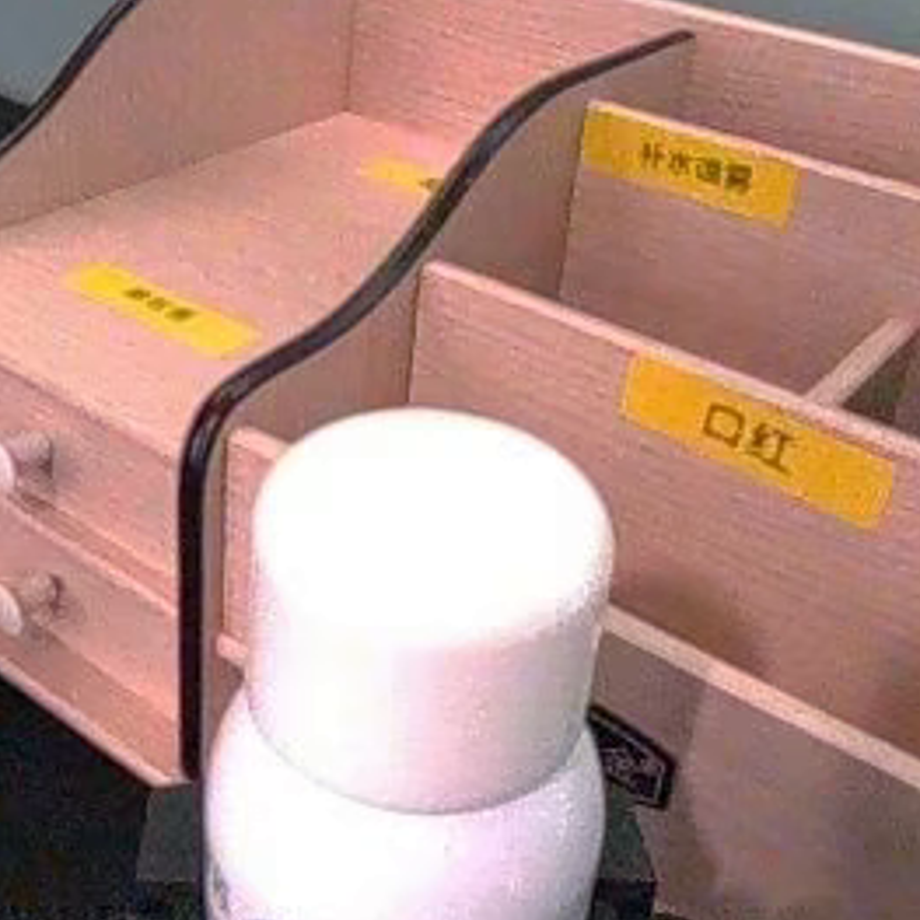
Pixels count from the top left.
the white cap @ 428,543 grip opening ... 30 mm
